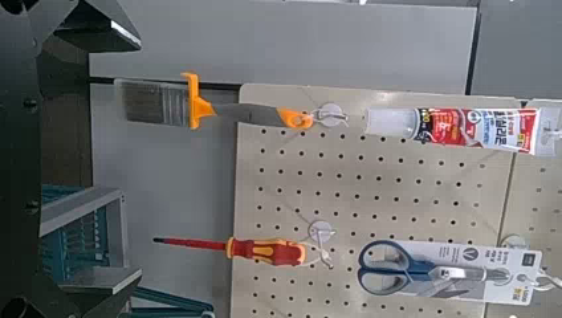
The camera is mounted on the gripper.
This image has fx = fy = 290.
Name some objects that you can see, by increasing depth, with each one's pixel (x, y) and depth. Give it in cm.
1. white red glue tube: [534, 131], 30.2 cm
2. teal plastic crate: [80, 244], 34.6 cm
3. red yellow screwdriver: [276, 252], 35.4 cm
4. blue handled scissors: [385, 277], 36.0 cm
5. white hook: [329, 114], 40.0 cm
6. beige pegboard: [533, 210], 41.5 cm
7. beige pegboard: [369, 188], 42.5 cm

